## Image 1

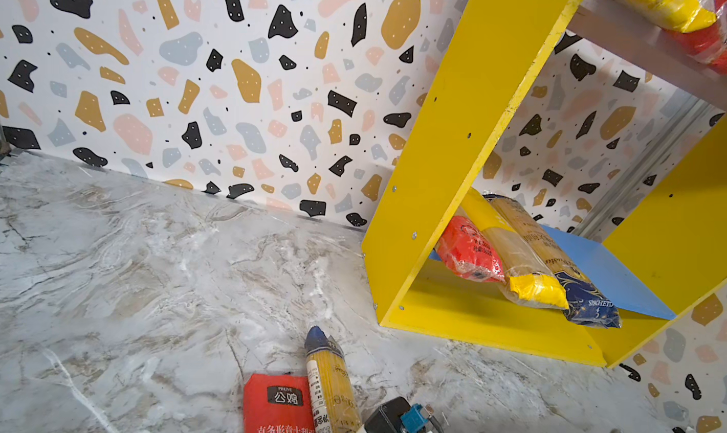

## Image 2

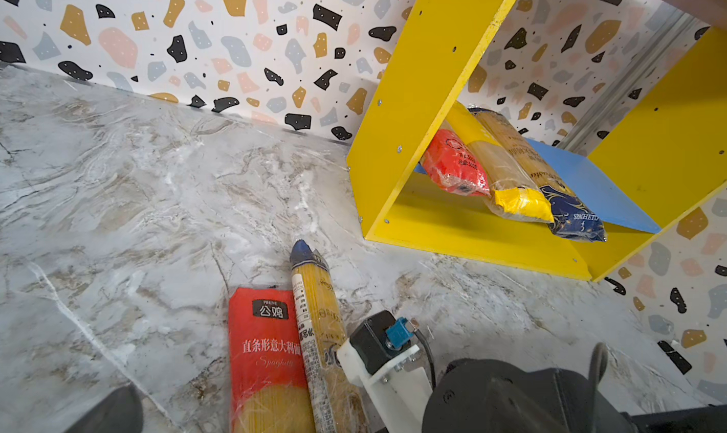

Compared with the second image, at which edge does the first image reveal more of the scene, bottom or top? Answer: Top.
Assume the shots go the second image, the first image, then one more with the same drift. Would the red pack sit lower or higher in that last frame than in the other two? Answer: Lower.
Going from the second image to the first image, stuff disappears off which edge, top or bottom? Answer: Bottom.
